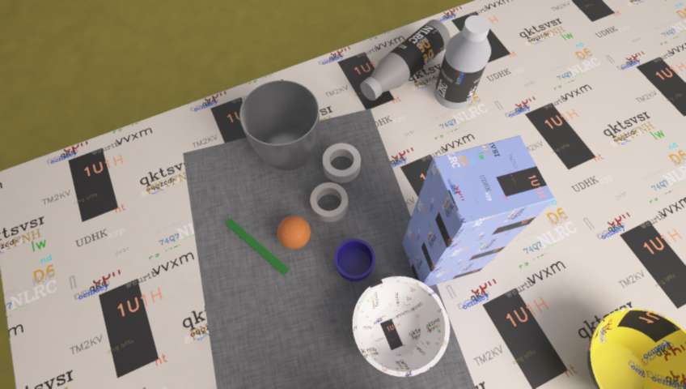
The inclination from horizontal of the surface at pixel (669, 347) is 65 degrees.
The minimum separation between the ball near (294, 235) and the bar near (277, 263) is 18 mm.
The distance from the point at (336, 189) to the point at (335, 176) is 20 mm.
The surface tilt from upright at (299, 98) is 4 degrees.
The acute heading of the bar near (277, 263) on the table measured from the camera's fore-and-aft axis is 49 degrees.
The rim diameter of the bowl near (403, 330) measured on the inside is 92 mm.
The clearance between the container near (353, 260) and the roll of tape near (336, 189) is 38 mm.
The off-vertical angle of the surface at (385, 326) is 90 degrees.
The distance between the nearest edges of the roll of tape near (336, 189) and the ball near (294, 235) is 18 mm.
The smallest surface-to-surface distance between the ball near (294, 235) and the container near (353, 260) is 37 mm.
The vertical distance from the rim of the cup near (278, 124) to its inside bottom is 83 mm.
